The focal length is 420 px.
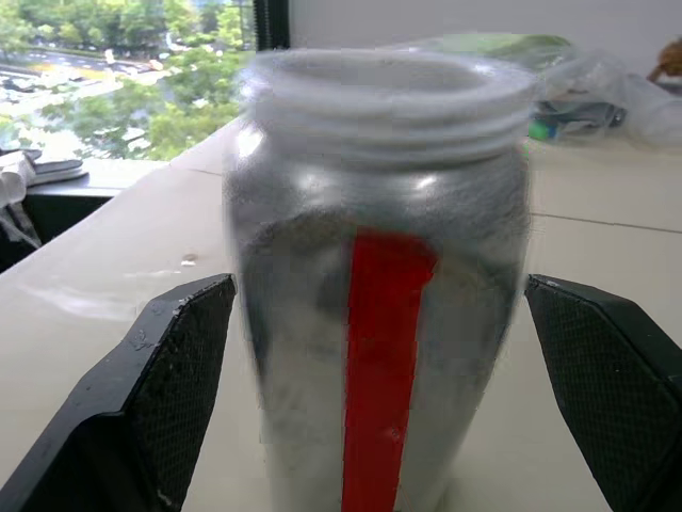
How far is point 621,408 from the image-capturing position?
0.216 ft

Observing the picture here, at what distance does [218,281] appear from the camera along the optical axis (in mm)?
89

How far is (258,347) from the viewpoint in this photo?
0.273 feet

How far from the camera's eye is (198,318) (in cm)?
7.7

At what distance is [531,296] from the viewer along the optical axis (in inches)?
3.70

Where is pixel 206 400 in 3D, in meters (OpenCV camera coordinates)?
(-0.025, 0.026, 0.077)

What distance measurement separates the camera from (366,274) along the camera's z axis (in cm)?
6.4

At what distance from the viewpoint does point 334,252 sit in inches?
2.49

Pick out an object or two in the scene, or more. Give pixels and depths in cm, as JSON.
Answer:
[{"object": "jar", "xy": [378, 287], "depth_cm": 6.4}]

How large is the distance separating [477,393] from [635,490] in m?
0.03

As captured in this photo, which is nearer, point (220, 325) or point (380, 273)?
point (380, 273)

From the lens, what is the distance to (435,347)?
75mm

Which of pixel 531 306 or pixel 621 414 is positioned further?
pixel 531 306

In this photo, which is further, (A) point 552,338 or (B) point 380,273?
(A) point 552,338

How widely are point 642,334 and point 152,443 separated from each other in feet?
0.26

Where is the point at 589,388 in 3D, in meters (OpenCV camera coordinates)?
(0.044, 0.023, 0.073)
